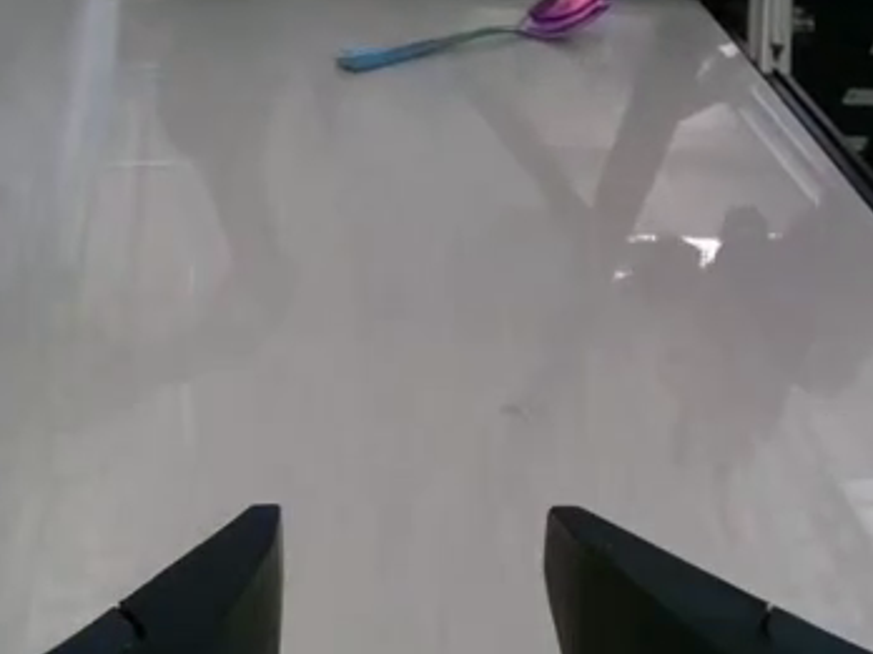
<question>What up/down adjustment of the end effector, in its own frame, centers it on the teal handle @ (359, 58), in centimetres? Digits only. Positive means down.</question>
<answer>-8.3</answer>
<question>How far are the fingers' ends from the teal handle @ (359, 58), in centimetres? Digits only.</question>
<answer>44.1</answer>
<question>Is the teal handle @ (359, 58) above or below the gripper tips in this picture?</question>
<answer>above</answer>
